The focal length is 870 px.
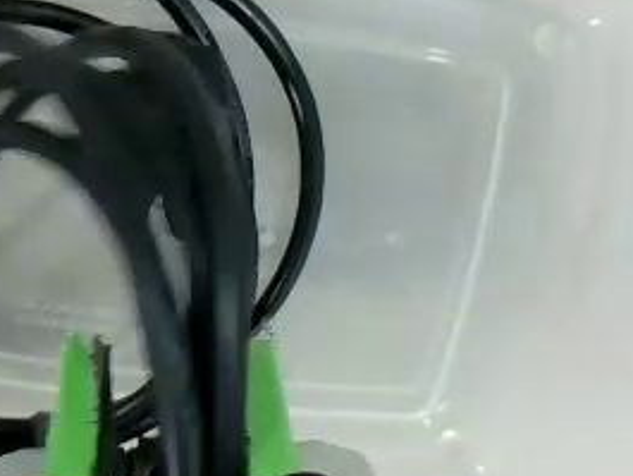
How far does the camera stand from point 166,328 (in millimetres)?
121

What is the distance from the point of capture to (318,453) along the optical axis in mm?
126

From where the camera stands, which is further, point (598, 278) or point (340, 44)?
point (598, 278)

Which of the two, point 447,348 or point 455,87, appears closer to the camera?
point 455,87

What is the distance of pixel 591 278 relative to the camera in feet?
0.914

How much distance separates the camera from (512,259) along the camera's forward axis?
27.2cm

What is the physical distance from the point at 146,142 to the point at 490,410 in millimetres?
202

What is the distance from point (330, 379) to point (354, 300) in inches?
1.15

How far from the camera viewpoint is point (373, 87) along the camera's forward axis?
246 mm

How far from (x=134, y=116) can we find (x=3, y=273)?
0.478ft

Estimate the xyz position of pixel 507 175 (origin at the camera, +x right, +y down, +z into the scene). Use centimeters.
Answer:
(5.8, -1.8, 26.0)

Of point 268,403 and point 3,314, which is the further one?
point 3,314

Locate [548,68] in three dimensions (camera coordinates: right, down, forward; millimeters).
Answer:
(69, -48, 247)

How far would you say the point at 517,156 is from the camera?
25.8 cm

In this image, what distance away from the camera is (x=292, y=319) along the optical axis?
27.2cm

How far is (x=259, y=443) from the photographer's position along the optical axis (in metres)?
0.124

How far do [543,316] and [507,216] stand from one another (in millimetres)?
41
